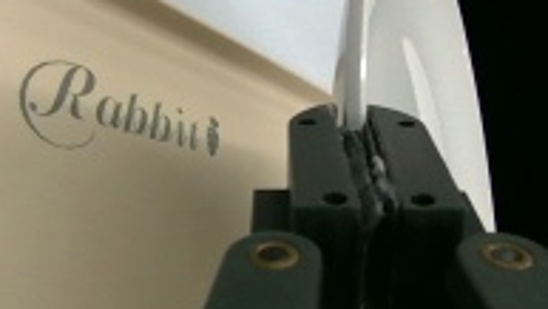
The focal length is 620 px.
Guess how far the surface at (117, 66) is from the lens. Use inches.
9.0 in.
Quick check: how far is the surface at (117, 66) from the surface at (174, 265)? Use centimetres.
7.6 cm.
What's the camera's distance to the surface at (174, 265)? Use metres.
0.223 m.
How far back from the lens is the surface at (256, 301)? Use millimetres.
66 mm.
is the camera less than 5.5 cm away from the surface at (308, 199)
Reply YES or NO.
NO.
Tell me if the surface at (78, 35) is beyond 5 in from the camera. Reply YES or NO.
YES.
